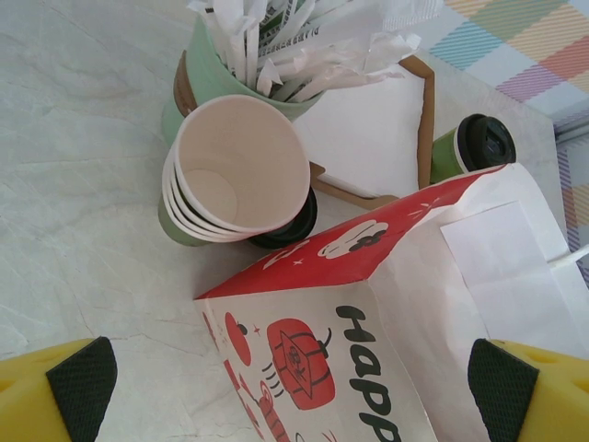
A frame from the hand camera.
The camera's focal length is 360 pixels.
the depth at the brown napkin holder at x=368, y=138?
Its depth is about 43.6 centimeters.
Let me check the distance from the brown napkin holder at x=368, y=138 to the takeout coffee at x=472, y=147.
The distance is about 11.7 centimeters.
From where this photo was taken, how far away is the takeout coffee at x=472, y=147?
The takeout coffee at x=472, y=147 sits about 40.7 centimeters away.
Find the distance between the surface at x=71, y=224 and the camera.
Approximately 30.6 centimeters.
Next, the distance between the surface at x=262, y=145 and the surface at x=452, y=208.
Around 15.3 centimeters.
